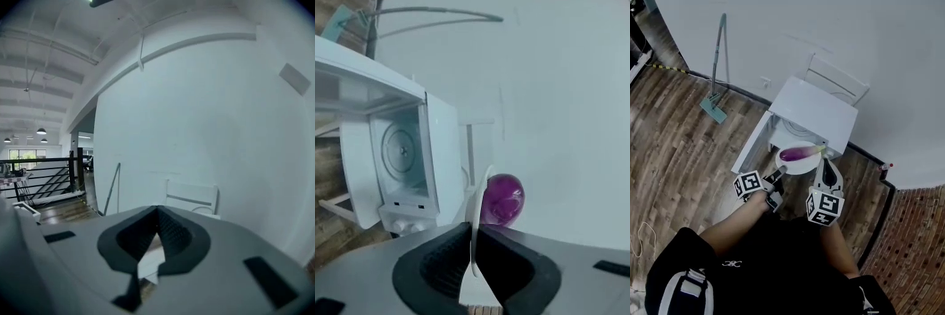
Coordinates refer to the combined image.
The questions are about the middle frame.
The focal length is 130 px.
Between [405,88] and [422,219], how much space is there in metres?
0.35

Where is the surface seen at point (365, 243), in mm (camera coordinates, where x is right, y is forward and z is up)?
(-709, 657, -569)

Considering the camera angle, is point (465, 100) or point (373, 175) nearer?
point (373, 175)

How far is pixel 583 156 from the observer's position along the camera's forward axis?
0.59m

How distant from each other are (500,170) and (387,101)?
0.56 meters

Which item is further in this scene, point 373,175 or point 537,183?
point 537,183

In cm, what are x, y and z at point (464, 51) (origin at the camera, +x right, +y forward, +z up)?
(-4.0, 58.9, 54.8)

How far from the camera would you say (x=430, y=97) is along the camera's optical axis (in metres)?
0.35

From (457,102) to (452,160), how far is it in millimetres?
317

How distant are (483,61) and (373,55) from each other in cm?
76.9

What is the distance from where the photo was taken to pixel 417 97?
0.976 ft

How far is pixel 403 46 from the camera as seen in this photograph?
62.6 cm

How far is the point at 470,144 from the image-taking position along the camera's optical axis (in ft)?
2.11

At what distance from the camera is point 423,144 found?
1.157 feet

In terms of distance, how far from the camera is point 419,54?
62.4 cm

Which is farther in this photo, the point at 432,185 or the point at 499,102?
the point at 499,102

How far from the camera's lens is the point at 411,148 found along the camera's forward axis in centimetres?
56.2
